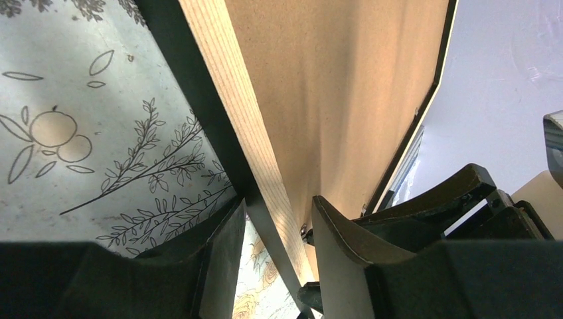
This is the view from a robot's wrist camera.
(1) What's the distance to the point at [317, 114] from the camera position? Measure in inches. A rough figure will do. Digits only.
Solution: 7
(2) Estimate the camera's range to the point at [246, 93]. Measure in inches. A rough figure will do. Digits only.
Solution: 4
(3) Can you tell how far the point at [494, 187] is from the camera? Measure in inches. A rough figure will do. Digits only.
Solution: 6
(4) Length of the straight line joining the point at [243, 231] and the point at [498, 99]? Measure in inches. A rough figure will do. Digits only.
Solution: 23
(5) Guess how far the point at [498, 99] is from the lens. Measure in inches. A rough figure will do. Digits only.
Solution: 21
